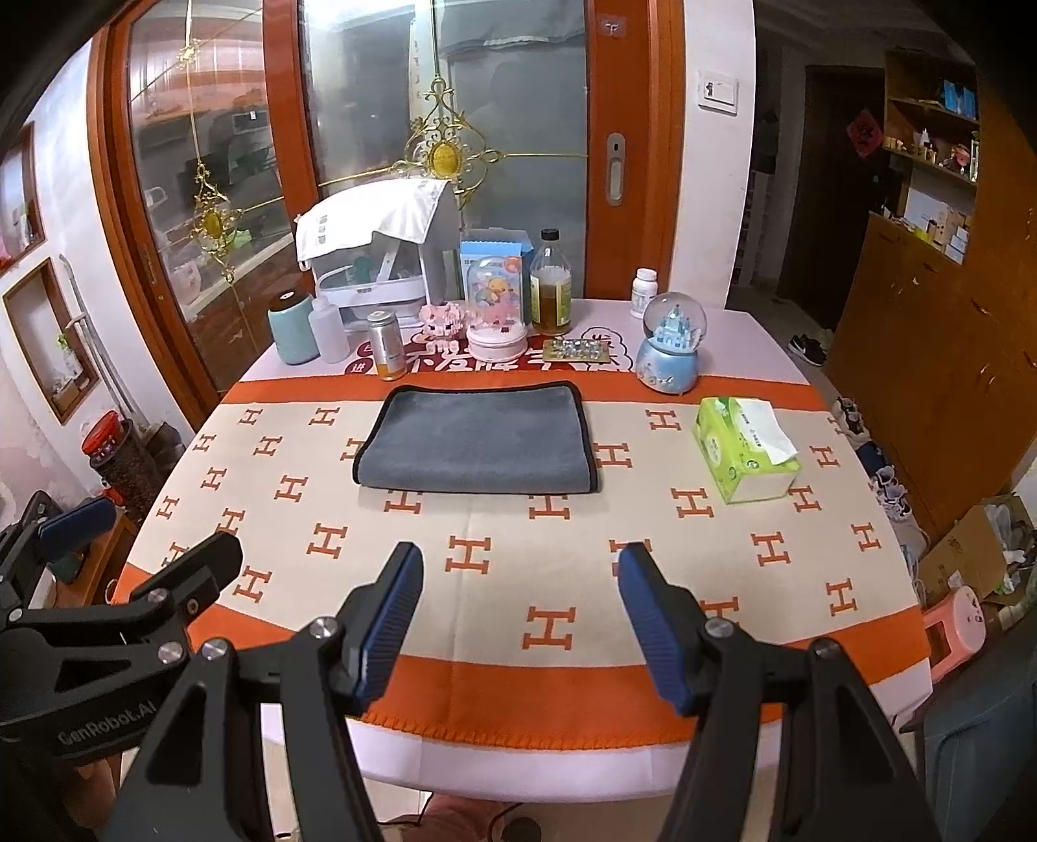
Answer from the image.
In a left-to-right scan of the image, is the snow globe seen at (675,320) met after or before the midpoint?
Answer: after
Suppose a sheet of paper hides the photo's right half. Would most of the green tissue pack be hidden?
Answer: yes
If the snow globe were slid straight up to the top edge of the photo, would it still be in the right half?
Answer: yes
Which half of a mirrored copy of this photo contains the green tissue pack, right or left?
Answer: left
